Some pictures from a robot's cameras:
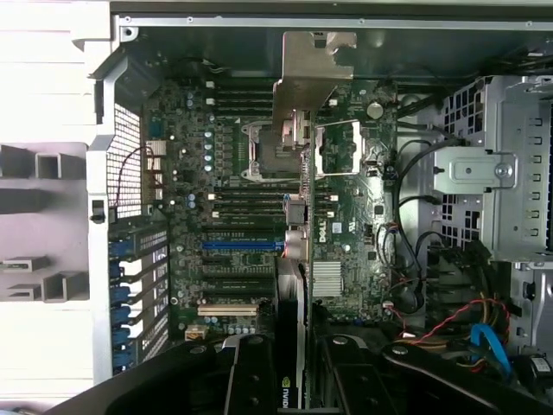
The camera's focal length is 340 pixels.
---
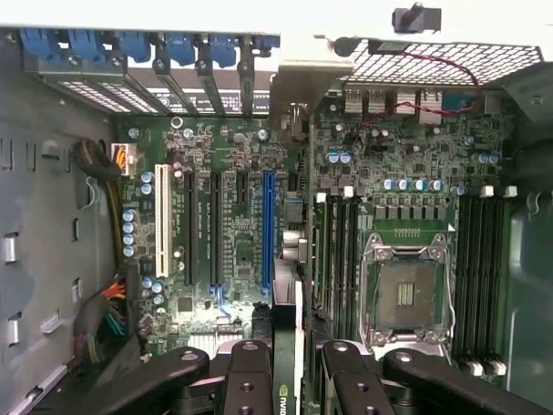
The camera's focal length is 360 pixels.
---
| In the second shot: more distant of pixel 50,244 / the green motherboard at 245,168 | the green motherboard at 245,168 |
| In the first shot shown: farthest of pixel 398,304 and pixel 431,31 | pixel 398,304 |
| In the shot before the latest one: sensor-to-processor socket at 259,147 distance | 42.1 cm |
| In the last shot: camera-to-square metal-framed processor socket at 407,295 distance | 30.1 cm |
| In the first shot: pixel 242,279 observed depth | 43.0 cm |
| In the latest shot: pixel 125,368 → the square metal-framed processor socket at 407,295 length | 22.3 cm |
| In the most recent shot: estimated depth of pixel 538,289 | 27.8 cm |
